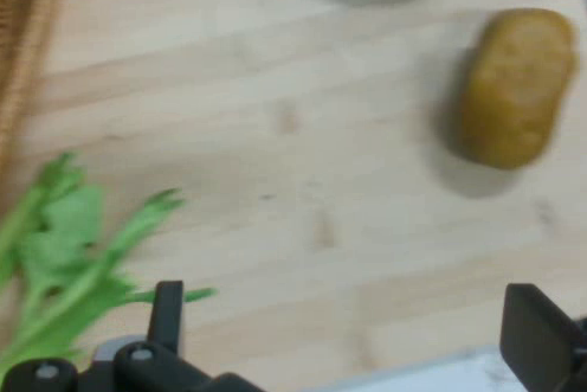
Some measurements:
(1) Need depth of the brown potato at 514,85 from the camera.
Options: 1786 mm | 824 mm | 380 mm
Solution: 380 mm
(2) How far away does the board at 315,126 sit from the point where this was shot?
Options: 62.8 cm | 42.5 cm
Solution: 42.5 cm
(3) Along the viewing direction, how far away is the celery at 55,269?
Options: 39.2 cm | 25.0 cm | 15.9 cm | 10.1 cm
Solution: 39.2 cm
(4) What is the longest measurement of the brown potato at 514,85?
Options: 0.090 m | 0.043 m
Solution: 0.090 m
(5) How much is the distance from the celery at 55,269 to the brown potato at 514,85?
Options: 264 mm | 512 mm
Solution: 264 mm
